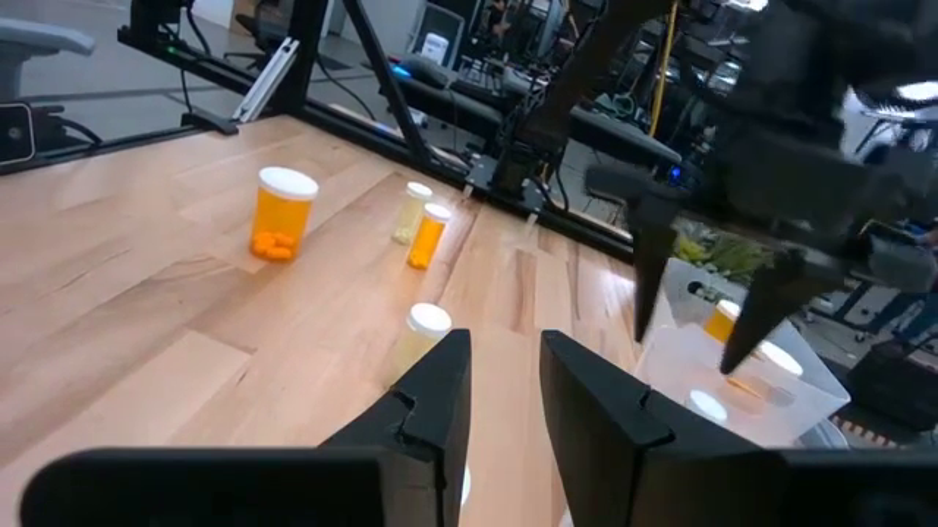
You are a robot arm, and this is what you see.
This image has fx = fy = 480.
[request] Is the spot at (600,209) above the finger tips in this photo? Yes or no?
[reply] yes
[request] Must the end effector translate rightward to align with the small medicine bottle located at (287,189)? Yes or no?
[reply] no
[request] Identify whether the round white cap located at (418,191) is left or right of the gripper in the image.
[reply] left
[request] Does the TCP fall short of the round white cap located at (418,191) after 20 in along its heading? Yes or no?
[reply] no
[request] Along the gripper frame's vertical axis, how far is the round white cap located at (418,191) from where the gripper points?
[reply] down: 1.8 in
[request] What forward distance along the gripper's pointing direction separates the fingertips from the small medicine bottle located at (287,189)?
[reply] ~10.7 in
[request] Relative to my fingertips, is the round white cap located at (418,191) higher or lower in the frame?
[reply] higher
